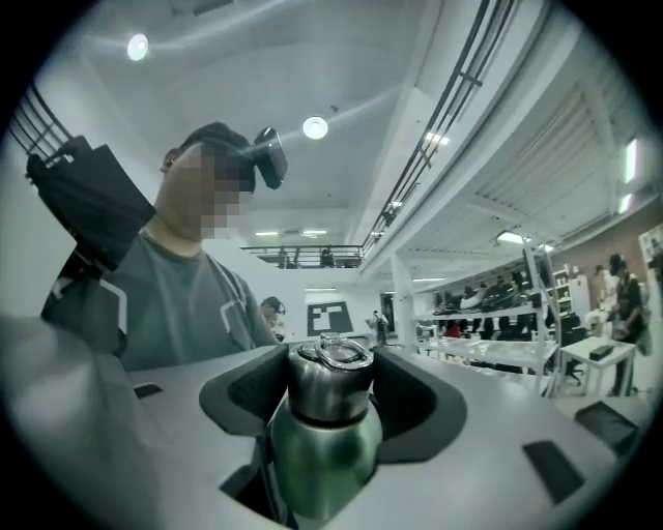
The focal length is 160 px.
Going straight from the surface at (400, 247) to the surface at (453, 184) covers 1.52 m.
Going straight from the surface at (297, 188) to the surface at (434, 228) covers 4.44 m.
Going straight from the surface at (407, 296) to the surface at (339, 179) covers 3.99 m.
